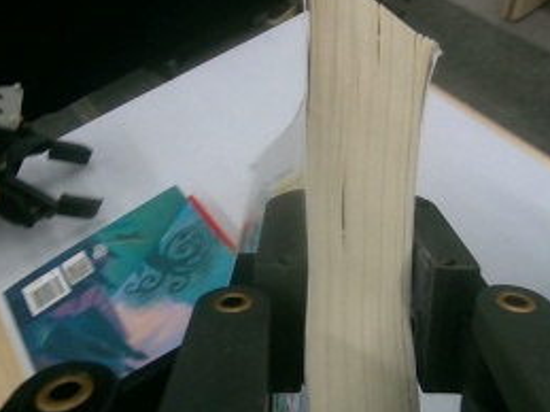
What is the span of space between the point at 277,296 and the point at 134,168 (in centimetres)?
47.1

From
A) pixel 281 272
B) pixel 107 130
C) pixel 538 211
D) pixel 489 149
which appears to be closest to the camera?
pixel 281 272

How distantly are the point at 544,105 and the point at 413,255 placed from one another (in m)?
1.532

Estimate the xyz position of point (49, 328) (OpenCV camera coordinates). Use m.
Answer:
(-0.174, 0.095, 0.370)

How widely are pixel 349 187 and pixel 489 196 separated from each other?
15.94 inches

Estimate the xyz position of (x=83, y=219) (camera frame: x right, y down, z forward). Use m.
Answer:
(-0.195, 0.014, 0.486)

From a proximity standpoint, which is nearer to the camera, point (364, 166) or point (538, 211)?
point (364, 166)

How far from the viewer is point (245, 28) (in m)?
1.606

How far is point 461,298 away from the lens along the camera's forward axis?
7.5 centimetres

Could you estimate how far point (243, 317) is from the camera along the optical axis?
67 millimetres

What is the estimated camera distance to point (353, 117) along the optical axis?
0.283 feet

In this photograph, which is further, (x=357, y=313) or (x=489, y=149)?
(x=489, y=149)

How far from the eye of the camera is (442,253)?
3.07 inches

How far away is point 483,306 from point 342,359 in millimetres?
26

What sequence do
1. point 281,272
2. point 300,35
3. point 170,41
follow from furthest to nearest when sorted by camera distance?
point 170,41, point 300,35, point 281,272

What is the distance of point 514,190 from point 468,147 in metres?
0.066

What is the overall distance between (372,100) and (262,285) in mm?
41

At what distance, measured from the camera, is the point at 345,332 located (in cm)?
8.1

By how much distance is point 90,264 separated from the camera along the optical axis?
0.398m

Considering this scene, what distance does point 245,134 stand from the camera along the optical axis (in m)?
0.524

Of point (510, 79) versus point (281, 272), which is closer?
point (281, 272)

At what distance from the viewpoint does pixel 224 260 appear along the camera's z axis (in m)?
0.382

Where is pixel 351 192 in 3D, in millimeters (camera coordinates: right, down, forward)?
(14, -3, 85)
